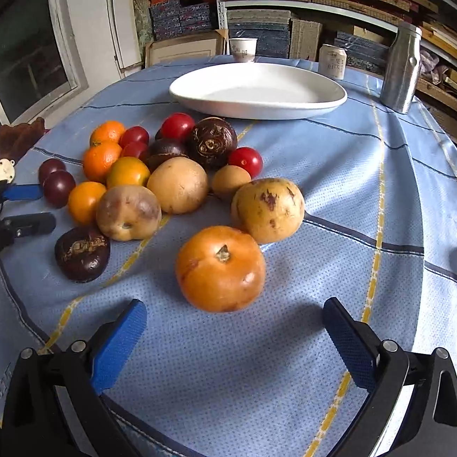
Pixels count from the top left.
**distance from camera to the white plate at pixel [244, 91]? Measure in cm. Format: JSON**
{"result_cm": 27.9}

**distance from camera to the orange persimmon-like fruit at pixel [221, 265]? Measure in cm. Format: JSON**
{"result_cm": 9.1}

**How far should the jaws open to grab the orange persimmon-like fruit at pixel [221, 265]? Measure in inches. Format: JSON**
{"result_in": 1.6}

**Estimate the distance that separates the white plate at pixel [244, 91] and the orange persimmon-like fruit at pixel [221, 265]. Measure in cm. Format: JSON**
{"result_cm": 30.6}

